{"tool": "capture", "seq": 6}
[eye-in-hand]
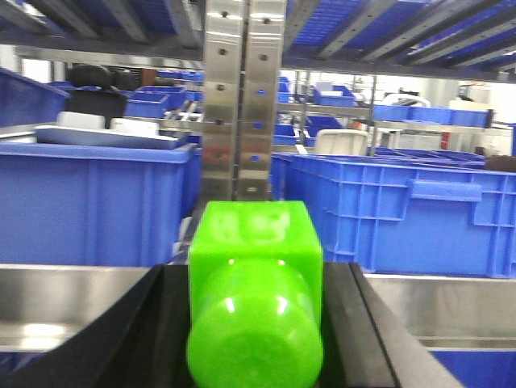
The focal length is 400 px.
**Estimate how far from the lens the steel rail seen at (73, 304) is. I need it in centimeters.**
53.2cm

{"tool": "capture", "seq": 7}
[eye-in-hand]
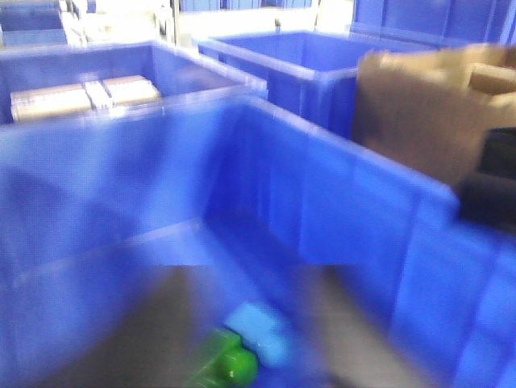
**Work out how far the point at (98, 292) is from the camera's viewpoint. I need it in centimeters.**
42.9cm

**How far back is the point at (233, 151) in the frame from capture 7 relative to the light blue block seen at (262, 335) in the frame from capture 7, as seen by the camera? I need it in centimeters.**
17.3cm

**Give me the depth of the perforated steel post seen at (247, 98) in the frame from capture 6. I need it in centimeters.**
58.6cm

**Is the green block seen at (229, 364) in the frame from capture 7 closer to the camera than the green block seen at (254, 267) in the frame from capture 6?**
No

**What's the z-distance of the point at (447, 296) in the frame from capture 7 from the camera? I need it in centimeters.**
31.1cm

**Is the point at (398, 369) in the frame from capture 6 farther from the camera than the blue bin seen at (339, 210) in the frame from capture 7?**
No

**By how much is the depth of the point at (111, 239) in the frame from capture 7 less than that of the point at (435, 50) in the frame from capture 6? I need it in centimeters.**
77.0cm

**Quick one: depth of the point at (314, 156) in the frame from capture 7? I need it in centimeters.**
40.9cm

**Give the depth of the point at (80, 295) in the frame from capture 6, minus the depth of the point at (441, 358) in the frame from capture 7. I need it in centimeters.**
20.9cm

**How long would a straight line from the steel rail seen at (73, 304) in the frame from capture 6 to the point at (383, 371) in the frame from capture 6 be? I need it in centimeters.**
54.5cm

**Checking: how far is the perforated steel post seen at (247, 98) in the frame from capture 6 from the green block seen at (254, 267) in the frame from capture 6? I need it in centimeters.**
51.8cm

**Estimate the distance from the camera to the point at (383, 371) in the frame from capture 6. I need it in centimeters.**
6.9cm

